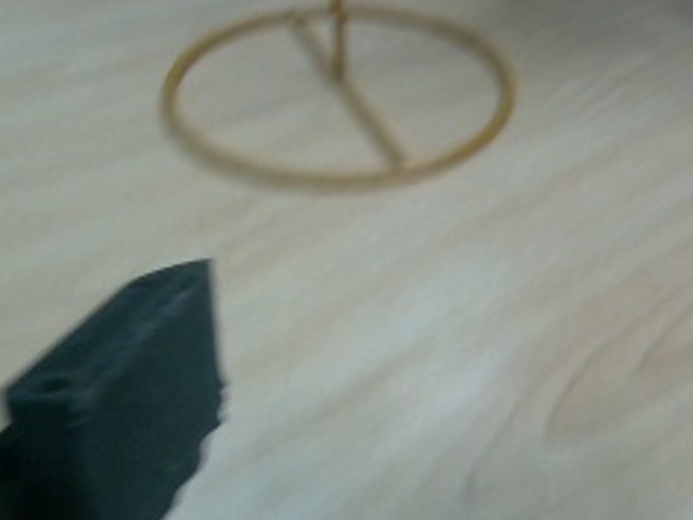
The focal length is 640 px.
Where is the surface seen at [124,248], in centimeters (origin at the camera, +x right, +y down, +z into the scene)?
(-7.6, -0.4, 22.9)

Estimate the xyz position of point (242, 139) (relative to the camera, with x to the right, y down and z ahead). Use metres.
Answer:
(-0.042, -0.050, 0.272)

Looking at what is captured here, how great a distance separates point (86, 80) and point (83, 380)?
281 mm

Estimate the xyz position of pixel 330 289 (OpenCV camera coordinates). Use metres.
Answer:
(-0.005, 0.010, 0.210)

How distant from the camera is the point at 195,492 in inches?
6.37

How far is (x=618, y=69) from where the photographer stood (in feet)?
1.024

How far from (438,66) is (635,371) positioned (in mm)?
191

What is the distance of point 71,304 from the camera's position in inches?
8.30

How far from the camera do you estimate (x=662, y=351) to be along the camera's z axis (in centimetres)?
18.6

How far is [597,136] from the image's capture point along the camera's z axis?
0.270 metres

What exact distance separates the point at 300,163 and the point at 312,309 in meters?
0.078

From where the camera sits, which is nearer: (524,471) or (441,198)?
(524,471)

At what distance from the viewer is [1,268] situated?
0.223 metres

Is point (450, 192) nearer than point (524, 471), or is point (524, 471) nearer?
point (524, 471)

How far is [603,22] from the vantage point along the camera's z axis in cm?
35.1

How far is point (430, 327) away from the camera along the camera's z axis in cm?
19.6

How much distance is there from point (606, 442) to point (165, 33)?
11.69 inches

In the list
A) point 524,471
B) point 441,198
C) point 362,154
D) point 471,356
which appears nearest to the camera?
point 524,471

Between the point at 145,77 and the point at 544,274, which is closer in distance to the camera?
the point at 544,274

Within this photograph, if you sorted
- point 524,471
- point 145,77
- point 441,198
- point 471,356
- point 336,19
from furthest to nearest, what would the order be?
point 145,77 → point 336,19 → point 441,198 → point 471,356 → point 524,471

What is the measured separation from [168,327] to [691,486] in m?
0.141

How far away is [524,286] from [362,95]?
0.432 feet

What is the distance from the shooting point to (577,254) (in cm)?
21.7
